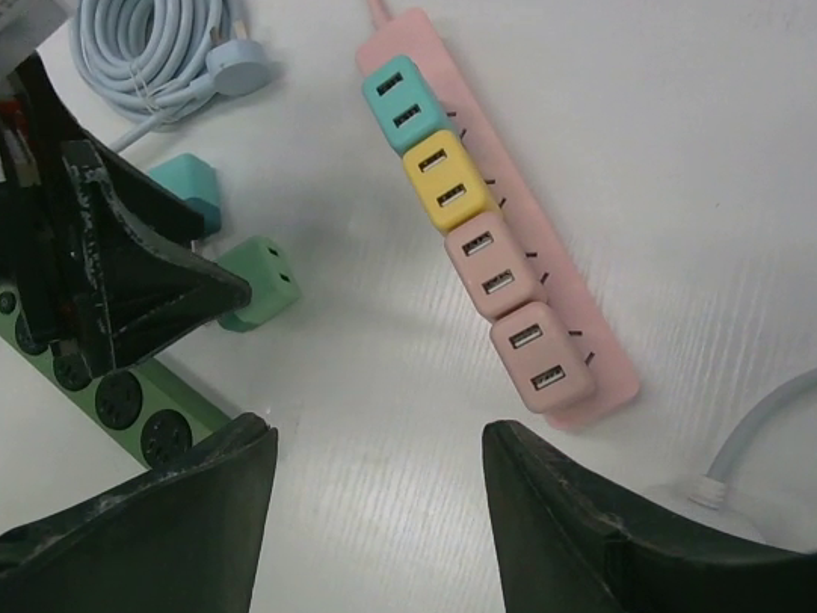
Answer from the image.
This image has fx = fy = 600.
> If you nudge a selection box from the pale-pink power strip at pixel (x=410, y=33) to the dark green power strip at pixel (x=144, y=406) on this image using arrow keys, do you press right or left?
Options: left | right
left
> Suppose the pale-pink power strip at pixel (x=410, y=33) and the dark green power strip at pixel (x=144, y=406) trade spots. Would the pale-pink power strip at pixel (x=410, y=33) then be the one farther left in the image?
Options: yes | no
yes
